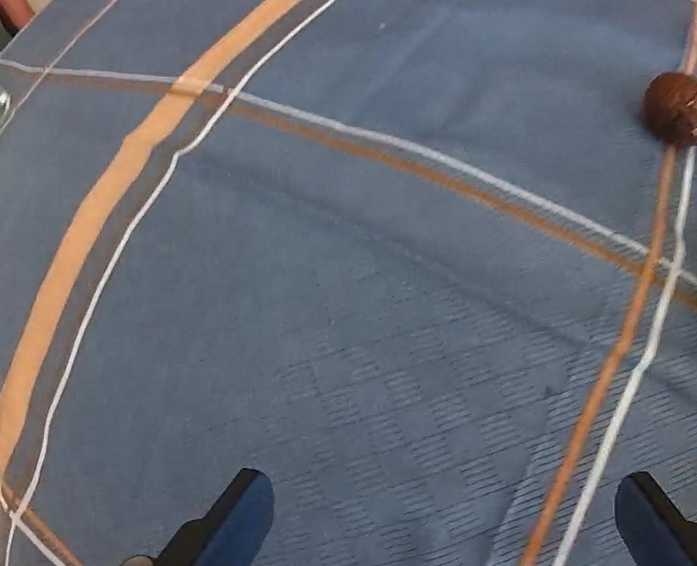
Find the real distance, not the image one, between point (634, 401) and point (529, 250).
About 60 mm.
i need the depth for point (408, 83)
About 175 mm.
Depth of point (360, 112) from the viewer?
About 173 mm.
From where this photo was taken, how far away is point (133, 414)?
About 145 mm.
Need depth of point (634, 401) from the camera.
About 113 mm.
How far apart are point (360, 112) and point (133, 414) in real space, point to point?
About 142 mm.
Now find how far point (248, 426) is from point (408, 83).
About 145 mm.
